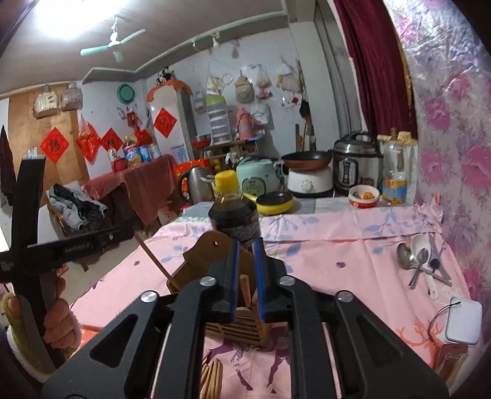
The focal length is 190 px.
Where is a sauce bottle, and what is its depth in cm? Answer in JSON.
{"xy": [232, 214], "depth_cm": 26.1}
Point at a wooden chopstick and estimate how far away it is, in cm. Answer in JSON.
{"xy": [171, 280], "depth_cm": 25.0}
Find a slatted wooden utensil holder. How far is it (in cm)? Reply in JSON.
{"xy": [212, 247], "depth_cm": 26.4}
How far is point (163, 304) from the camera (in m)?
0.069
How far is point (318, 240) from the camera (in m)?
0.482
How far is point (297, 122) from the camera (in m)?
2.181
